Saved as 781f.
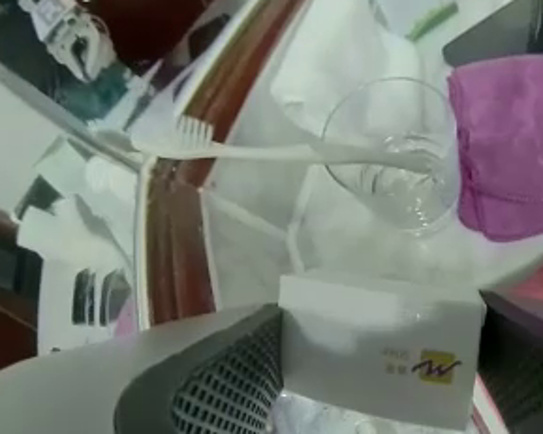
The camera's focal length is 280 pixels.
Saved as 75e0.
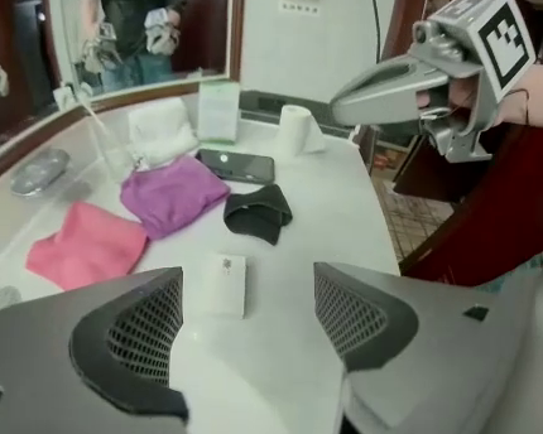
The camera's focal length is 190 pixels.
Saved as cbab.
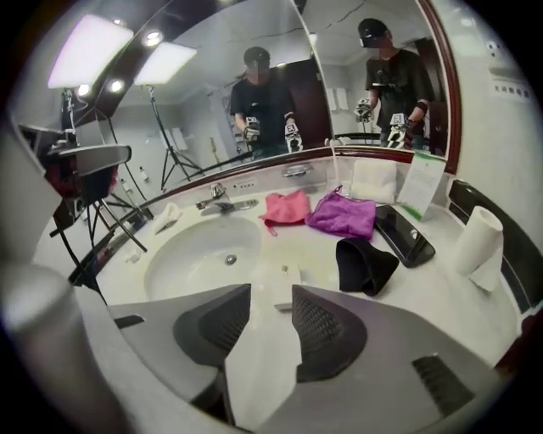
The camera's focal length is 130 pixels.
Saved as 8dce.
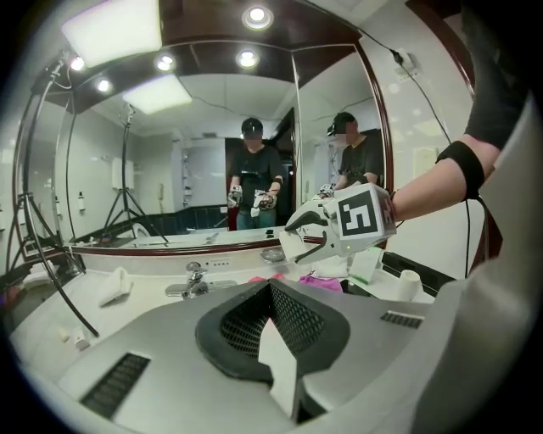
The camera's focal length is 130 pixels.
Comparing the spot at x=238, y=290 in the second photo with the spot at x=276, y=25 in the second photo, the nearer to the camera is the spot at x=238, y=290 in the second photo.
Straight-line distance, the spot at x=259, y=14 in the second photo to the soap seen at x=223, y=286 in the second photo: 55 centimetres.
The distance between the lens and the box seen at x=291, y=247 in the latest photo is 27 centimetres.
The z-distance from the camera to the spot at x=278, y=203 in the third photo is 38 centimetres.
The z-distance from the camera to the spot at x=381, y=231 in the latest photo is 12 centimetres.
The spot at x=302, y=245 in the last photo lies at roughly 27 centimetres from the camera.
